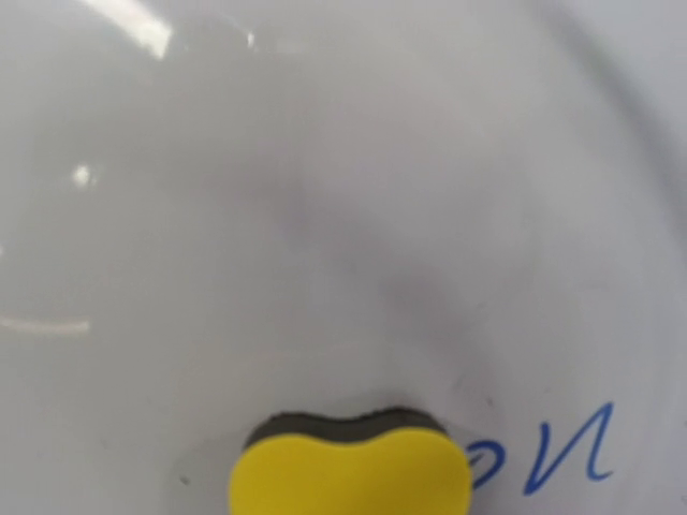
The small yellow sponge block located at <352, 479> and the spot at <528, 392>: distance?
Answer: 4 centimeters
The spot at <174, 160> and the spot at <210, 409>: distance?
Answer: 5 centimeters
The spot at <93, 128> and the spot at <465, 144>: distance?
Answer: 7 centimeters
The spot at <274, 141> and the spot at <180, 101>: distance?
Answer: 2 centimeters
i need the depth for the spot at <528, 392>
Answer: 11 centimeters
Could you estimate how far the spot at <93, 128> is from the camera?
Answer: 9 centimeters
